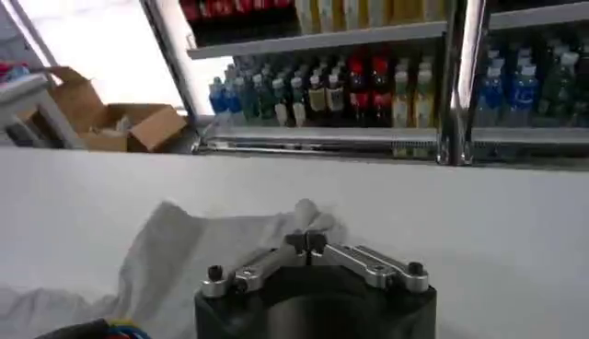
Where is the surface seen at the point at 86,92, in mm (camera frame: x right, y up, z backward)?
(-1642, 643, -2347)

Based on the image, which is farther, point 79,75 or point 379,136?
point 79,75

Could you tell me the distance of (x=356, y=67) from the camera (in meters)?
0.986

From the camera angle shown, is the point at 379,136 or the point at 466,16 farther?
the point at 379,136

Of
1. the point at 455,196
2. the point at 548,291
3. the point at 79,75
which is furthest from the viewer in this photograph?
the point at 79,75

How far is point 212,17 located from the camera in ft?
3.418

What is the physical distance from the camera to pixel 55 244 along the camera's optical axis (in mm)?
280

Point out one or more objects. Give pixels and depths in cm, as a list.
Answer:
- shirt (185, 253): 23.7 cm

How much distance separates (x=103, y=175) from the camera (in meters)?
0.366

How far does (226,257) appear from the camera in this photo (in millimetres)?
227

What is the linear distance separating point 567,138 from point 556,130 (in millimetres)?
37

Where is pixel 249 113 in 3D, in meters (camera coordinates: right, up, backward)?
(-0.193, 0.246, -1.220)

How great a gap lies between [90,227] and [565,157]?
112.7 centimetres

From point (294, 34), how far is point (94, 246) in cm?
89.9

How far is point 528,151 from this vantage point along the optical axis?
2.927ft

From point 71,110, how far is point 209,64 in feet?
4.028

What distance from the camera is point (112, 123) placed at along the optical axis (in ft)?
8.166

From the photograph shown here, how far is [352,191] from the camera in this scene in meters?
0.257
